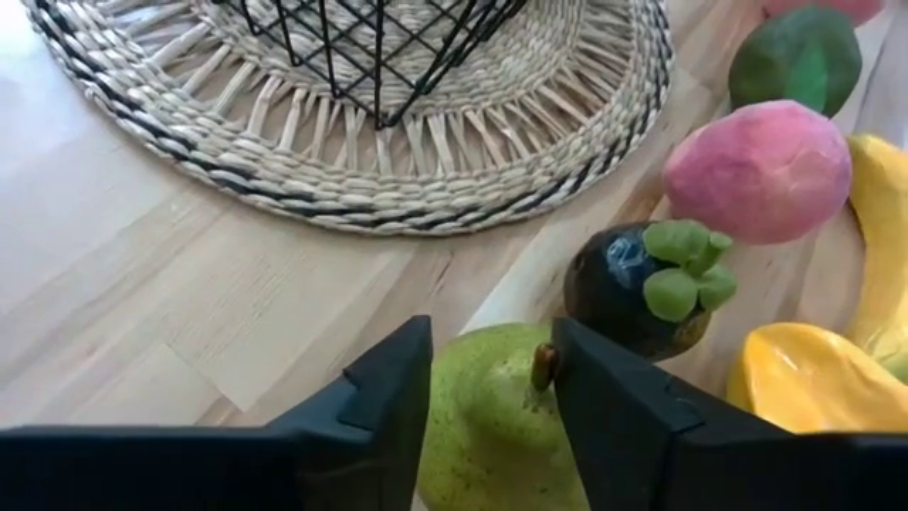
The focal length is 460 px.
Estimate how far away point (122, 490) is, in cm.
3.5
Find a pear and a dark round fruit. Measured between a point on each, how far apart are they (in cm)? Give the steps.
Pear: pixel (497, 466), depth: about 11.1 cm
Dark round fruit: pixel (613, 264), depth: about 18.8 cm
Gap in the image plane: about 7.2 cm
Depth gap = 18.8 - 11.1 = 7.7 cm
Distance = sqrt(gap in the image plane^2 + depth gap^2) = sqrt(7.2^2 + 7.7^2) = 10.5 cm
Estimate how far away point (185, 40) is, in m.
0.22
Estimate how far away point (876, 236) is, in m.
0.29
